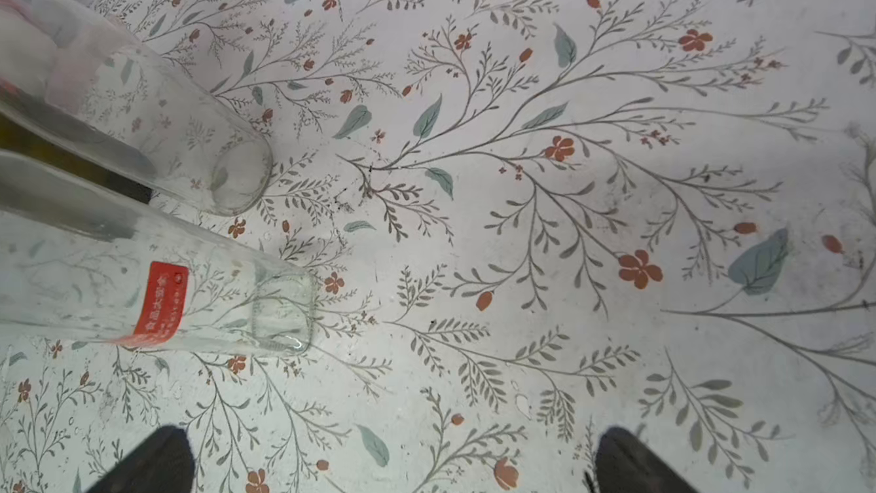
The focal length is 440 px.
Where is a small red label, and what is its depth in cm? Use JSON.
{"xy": [169, 277], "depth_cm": 20.0}
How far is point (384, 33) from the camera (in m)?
0.357
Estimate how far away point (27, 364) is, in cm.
41.4
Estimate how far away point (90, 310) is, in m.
0.178
